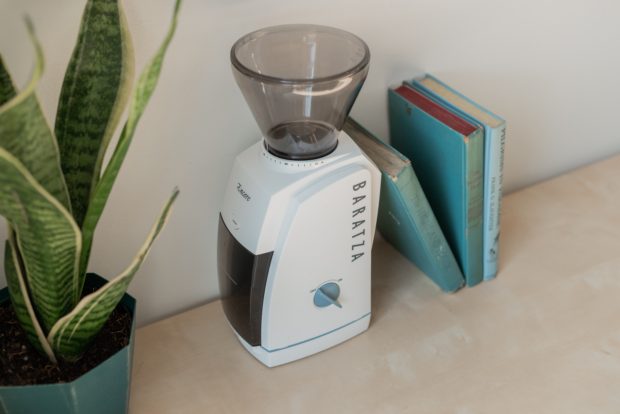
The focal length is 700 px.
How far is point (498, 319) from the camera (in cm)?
83.2
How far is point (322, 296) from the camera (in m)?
0.759
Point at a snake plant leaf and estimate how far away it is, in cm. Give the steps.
Position in the image: (100, 301)
Edge pixels: (58, 355), (177, 189)
Apparent size = √((177 − 58)² + (355 − 189)²) = 204 px
True size ≈ 17.8 cm
Depth = focal length × true size / apparent size = 700 × 17.8 / 204 = 61.1 cm
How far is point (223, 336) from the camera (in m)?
0.824
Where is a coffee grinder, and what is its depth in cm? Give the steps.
Position in the image: (297, 198)
Edge pixels: (292, 359), (304, 24)
Apparent size = √((304 − 292)² + (359 − 24)²) = 335 px
True size ≈ 33.9 cm
Depth = focal length × true size / apparent size = 700 × 33.9 / 335 = 70.8 cm
